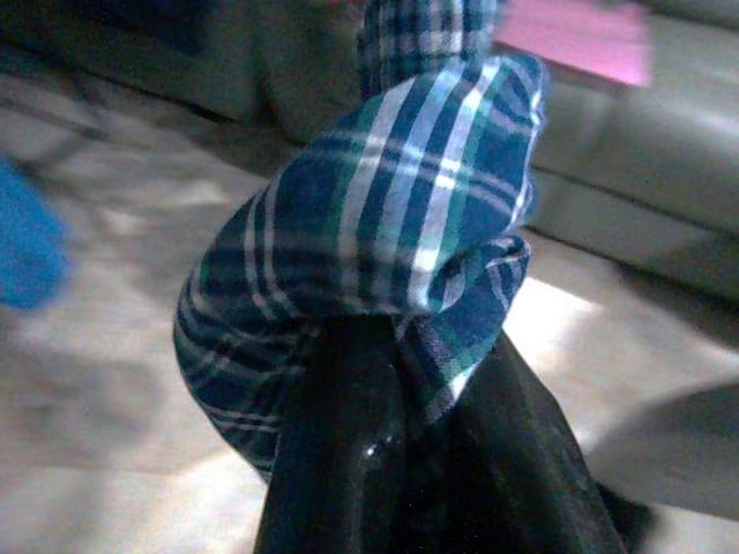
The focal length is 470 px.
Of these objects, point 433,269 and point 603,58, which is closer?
point 433,269

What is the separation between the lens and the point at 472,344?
66 millimetres

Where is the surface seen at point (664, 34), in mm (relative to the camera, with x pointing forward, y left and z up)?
(918, -577, 477)

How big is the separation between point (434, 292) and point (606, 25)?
107.3 cm

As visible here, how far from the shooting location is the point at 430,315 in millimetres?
68

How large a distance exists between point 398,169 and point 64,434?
92.1 centimetres

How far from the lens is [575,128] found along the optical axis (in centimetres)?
84.1

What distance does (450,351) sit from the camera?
65 millimetres

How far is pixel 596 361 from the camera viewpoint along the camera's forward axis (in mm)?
894

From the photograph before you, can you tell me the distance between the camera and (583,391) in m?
0.85

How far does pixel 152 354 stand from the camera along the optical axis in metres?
0.84

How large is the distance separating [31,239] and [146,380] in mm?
295

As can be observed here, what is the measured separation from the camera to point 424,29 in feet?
0.26

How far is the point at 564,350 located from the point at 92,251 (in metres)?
0.97

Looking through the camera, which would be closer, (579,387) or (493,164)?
(493,164)

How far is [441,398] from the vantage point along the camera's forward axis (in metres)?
0.06

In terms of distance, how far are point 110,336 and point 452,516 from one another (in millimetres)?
936

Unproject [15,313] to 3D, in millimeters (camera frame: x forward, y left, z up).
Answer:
(874, 669, -71)

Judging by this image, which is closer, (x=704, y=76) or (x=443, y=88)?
(x=443, y=88)

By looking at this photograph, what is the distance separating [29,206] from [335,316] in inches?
35.41

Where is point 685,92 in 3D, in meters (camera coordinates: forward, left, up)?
(0.808, -0.544, 0.318)
